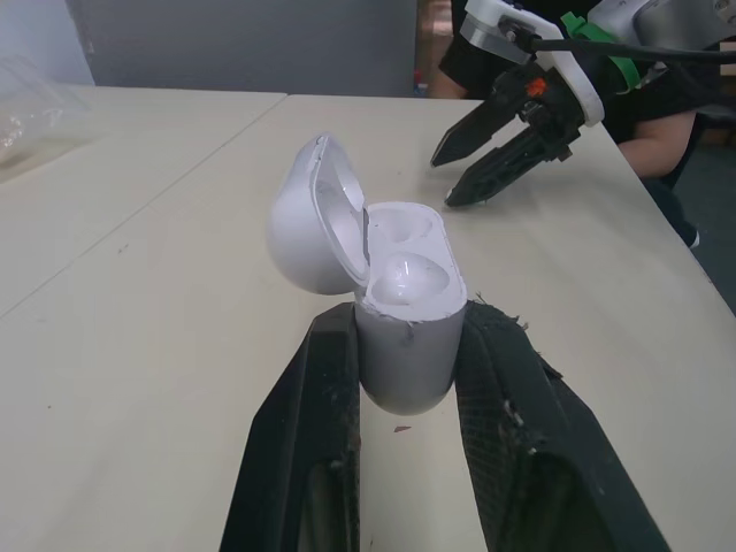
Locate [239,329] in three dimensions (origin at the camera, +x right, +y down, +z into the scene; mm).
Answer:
(-67, 27, 233)

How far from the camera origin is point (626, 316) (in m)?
0.24

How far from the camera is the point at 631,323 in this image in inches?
9.20

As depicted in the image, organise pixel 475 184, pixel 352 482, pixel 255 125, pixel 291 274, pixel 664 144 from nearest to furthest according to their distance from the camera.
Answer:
1. pixel 352 482
2. pixel 291 274
3. pixel 475 184
4. pixel 255 125
5. pixel 664 144

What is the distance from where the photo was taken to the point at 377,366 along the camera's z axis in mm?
83

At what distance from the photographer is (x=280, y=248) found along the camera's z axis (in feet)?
0.27

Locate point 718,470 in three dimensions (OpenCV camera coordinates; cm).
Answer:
(13.2, 7.3, 16.9)

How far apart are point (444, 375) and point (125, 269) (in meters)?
0.26

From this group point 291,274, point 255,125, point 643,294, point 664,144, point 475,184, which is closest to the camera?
point 291,274

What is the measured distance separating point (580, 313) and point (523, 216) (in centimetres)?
10.3

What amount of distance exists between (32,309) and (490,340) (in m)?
0.27

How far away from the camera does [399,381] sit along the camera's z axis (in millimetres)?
83

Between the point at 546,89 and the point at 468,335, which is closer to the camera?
the point at 468,335

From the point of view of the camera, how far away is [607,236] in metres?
0.30

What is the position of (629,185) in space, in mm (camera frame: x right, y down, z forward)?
(212, -74, 365)

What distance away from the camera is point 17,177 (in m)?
0.40

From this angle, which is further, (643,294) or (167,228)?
(167,228)

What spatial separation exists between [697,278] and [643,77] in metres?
0.12

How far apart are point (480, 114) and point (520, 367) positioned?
29.9 cm

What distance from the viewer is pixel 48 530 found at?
15.5cm

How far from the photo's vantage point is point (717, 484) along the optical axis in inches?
6.49

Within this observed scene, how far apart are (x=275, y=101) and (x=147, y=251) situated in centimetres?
34.9

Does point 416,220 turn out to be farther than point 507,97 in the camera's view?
No
